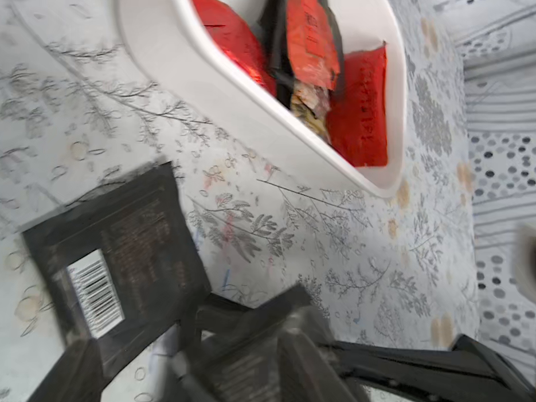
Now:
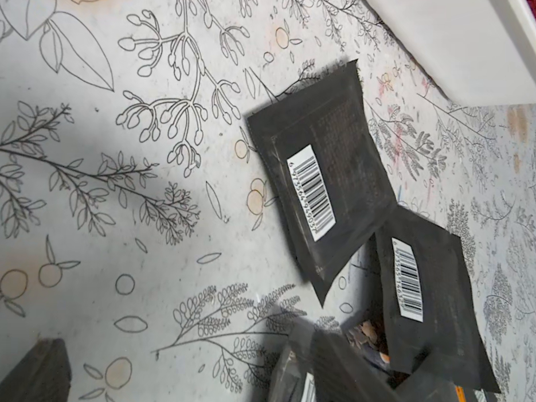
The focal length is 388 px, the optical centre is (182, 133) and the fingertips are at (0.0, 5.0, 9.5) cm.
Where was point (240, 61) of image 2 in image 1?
[22, 178]
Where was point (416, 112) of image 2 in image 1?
[254, 197]
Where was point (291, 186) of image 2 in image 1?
[71, 290]
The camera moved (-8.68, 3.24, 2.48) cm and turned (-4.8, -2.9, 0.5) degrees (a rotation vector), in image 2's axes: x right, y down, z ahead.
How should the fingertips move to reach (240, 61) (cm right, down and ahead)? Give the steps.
Match in image 1: (22, 178)
Lens distortion: small
With the camera's turn undone = (22, 178) rotated by (4.8, 2.9, -0.5) degrees = (46, 146)
Parallax in x = 46 - 240 = -194 px
Pixels from centre = 46 - 182 = -136 px
Depth = (focal length * move right - pixels from centre * move ahead) / parallax = (388 * (-8.68) - (-136) * 2.48) / (-194) = (-3367.84 - (-337.28)) / (-194) = -3030.56 / (-194) = 15.6 cm
Right of the camera: about 2.3 cm
Down from the camera: about -2.7 cm
Offset = (right, down, depth) - fingertips = (2.3, -2.7, 15.6) - (0.0, 5.0, 9.5) = (2.3, -7.7, 6.1) cm
Between the fingers? no
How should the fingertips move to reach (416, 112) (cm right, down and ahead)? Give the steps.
Match in image 1: (254, 197)
Lens distortion: small
With the camera's turn undone = (254, 197) rotated by (4.8, 2.9, -0.5) degrees = (274, 164)
Parallax in x = 274 - 416 = -142 px
Pixels from centre = 274 - 182 = 92 px
Depth = (focal length * move right - pixels from centre * move ahead) / parallax = (388 * (-8.68) - 92 * 2.48) / (-142) = (-3367.84 - 228.16) / (-142) = -3596 / (-142) = 25.3 cm
Right of the camera = (x - centre x) * depth / focal length = (416 - 182) * 25.3 / 388 = 15.3 cm
Down from the camera = (y - centre y) * depth / focal length = (112 - 133) * 25.3 / 388 = -1.4 cm
Offset = (right, down, depth) - fingertips = (15.3, -1.4, 25.3) - (0.0, 5.0, 9.5) = (15.3, -6.4, 15.8) cm
Between the fingers? no
